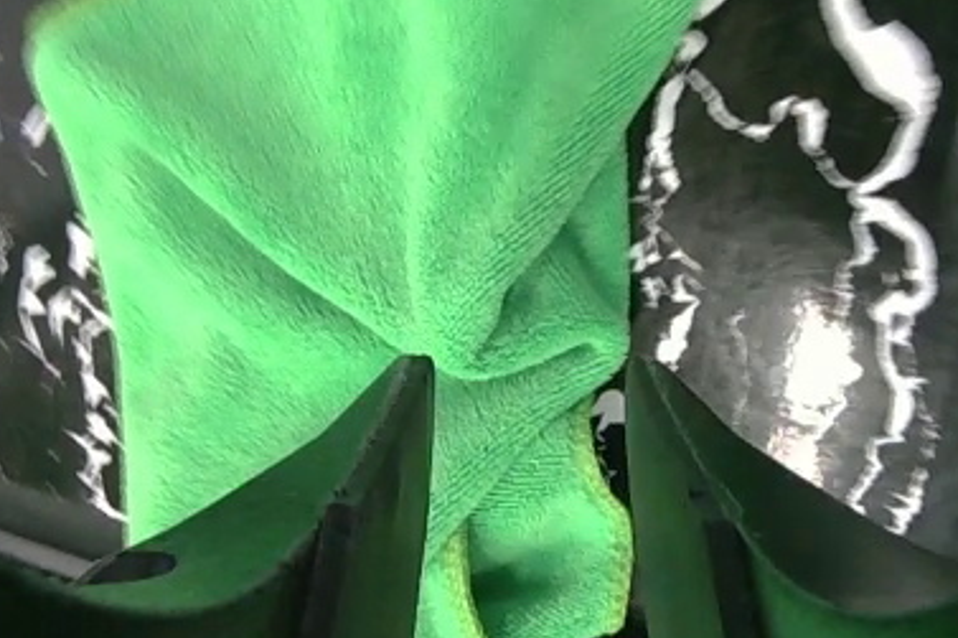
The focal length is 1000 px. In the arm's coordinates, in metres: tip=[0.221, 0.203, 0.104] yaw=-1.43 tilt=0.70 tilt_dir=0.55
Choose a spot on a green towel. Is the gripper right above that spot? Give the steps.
Green towel: pixel (339, 118)
Where the gripper would land: (659, 244)
Gap right in the picture ≈ -0.077 m
Gap up in the picture ≈ 0.029 m
Picture right, in the arm's axes = (cos(yaw), sin(yaw)) = (cos(-1.43), sin(-1.43)) = (0.140, -0.990)
Picture up, in the arm's axes = (-sin(yaw), cos(yaw)) = (0.990, 0.140)
Move = gap right · picture right + gap up · picture up = -0.077 · (0.140, -0.990) + 0.029 · (0.990, 0.140) = (0.018, 0.080) m
New position = tip + move = (0.221, 0.203) + (0.018, 0.080) = (0.239, 0.283) m
Length of the move = √(0.018² + 0.080²) = 0.082 m
Lined up (within 0.02 m)? 0.082 ≥ 0.02, so no
